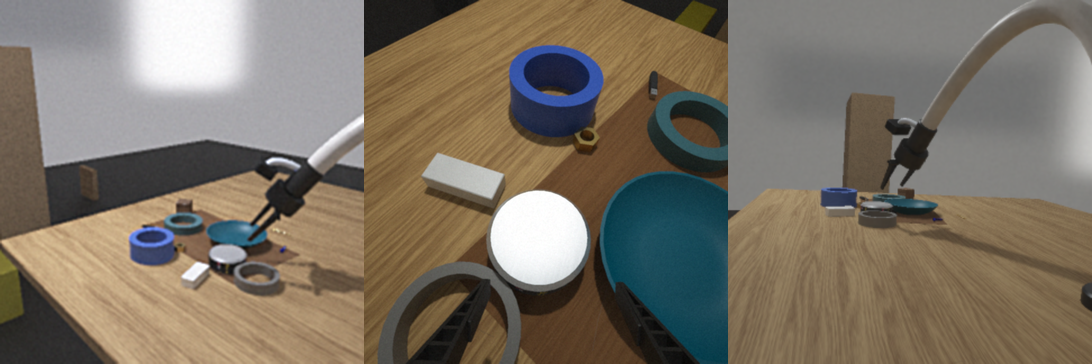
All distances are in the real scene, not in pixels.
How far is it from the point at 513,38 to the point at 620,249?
35.6 centimetres

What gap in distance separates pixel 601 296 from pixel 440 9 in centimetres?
250.1

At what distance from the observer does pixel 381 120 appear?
11.36 inches

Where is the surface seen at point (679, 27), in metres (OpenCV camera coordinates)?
(0.242, -0.281, 0.450)

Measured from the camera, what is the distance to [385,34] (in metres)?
1.782

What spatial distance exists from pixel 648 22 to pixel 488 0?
29.3 centimetres

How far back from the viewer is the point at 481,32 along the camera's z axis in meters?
0.393

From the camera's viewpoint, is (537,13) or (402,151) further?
(537,13)

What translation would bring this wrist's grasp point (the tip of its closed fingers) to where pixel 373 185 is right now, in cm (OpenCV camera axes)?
(-17.5, -5.3, 11.5)

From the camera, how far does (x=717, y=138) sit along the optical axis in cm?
31.6

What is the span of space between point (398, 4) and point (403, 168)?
246.9 centimetres

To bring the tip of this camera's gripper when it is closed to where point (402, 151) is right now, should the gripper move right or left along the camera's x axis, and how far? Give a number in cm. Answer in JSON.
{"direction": "left", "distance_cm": 16.0}

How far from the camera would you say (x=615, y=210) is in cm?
23.0

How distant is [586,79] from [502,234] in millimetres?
211

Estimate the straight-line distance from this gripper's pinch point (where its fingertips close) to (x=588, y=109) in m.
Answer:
0.204

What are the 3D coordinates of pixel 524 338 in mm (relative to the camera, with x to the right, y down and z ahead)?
(-17, 121, 191)

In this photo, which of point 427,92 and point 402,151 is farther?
point 427,92

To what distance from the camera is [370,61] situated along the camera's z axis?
339mm

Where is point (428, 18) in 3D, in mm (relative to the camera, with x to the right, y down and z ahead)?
(-916, -1276, 1930)

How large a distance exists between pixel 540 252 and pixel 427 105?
0.236 meters

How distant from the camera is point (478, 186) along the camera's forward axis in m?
0.231

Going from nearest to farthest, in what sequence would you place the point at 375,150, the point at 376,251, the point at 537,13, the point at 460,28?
the point at 376,251
the point at 375,150
the point at 460,28
the point at 537,13

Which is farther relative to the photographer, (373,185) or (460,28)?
(460,28)

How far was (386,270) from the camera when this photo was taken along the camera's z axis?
20.8cm

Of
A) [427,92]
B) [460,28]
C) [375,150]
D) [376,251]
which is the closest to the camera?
[376,251]

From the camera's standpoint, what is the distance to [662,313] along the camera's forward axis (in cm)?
20.0
